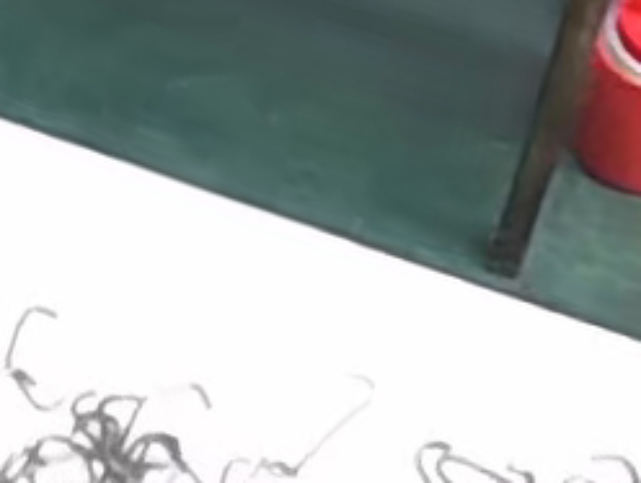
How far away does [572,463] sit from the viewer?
489mm

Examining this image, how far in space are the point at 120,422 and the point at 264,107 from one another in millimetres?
1160

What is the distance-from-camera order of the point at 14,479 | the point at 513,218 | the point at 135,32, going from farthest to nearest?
the point at 135,32, the point at 513,218, the point at 14,479

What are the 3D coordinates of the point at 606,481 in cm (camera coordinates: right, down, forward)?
(8.7, 7.3, 48.6)

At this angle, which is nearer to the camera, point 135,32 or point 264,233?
point 264,233

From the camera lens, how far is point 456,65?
1639 millimetres

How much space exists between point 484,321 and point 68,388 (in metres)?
0.139

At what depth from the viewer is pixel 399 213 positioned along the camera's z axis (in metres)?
1.497

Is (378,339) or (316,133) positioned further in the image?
(316,133)

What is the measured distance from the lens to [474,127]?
5.280 feet

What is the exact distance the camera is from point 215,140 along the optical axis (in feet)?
5.265

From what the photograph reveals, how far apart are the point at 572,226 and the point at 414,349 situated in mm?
989

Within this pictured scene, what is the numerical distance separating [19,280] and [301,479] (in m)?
0.119

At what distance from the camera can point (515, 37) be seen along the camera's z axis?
1633 millimetres

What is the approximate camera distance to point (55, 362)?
49.9 cm

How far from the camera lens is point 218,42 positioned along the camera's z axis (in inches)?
64.91

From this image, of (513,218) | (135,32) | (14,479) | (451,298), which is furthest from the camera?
(135,32)

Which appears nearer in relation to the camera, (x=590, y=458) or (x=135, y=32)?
(x=590, y=458)

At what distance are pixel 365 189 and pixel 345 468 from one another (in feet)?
3.444

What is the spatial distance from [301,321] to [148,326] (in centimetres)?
5.1

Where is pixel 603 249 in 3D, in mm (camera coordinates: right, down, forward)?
(266, 6, 1480)

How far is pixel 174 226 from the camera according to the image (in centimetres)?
53.4

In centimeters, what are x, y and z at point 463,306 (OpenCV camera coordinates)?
(4.8, 2.1, 52.2)
